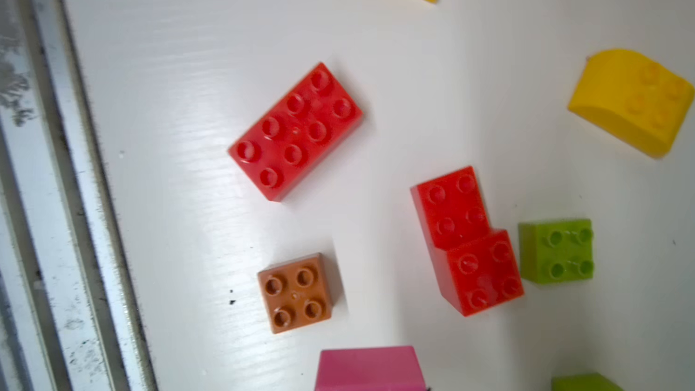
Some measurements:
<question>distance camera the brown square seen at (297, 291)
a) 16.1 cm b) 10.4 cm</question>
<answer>a</answer>
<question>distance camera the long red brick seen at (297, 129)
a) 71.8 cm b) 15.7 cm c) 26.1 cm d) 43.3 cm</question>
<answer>b</answer>
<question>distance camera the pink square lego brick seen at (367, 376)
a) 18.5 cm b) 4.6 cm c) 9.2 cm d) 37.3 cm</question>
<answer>c</answer>
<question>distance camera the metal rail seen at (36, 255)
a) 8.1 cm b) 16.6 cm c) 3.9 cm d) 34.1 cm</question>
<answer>b</answer>
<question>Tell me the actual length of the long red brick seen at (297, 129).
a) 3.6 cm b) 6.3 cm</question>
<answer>b</answer>
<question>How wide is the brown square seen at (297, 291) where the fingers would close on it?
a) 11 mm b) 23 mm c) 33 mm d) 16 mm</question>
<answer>c</answer>
